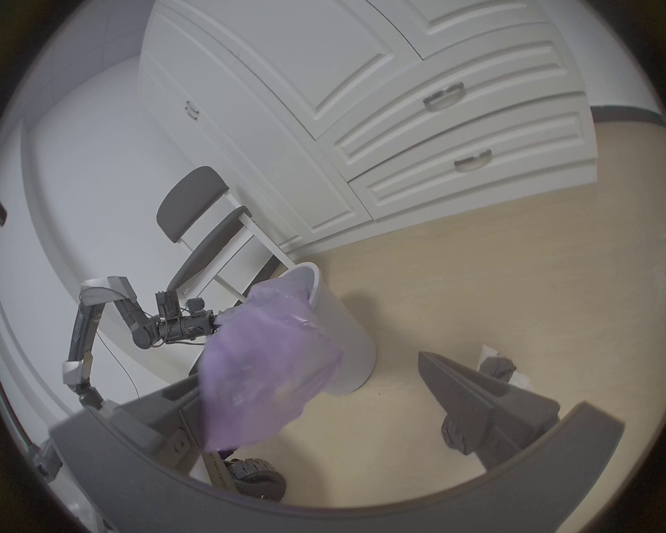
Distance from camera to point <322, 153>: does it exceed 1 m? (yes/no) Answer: no
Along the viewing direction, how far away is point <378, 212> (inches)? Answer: 25.7
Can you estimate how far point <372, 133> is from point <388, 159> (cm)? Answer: 9.1
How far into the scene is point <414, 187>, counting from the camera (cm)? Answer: 51.4
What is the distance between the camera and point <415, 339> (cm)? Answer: 34.4
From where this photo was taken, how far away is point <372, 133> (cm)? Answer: 43.6
